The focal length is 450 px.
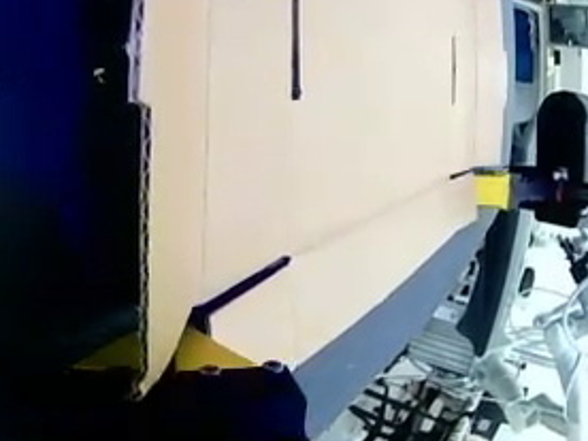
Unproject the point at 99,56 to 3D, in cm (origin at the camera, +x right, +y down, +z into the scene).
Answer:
(-3.4, -3.0, 7.2)

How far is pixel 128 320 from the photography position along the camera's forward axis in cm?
9.3

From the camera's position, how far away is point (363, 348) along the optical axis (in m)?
0.23

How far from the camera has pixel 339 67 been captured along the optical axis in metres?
0.14

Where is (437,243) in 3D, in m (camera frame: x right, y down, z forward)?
(0.092, 0.016, 0.275)

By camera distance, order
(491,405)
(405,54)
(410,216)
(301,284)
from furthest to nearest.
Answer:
(491,405) → (410,216) → (405,54) → (301,284)

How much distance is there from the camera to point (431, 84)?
0.23 meters

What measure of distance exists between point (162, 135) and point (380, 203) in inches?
5.04

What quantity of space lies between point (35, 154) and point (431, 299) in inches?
12.63

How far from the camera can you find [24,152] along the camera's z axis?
0.210ft

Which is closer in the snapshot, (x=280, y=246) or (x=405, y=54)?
(x=280, y=246)

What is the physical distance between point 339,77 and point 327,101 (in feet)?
0.04

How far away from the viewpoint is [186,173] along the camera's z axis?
0.08 m

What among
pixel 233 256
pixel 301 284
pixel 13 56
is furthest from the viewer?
pixel 301 284

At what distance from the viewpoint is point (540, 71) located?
11.918 ft

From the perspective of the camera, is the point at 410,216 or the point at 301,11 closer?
the point at 301,11

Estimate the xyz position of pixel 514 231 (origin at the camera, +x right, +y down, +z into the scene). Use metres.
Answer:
(0.670, 0.052, 1.240)

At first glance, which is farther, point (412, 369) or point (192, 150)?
point (412, 369)

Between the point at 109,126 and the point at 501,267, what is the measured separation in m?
1.41

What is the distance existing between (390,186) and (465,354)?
1928 millimetres

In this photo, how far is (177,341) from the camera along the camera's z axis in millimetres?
87

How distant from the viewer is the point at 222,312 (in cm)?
10.9
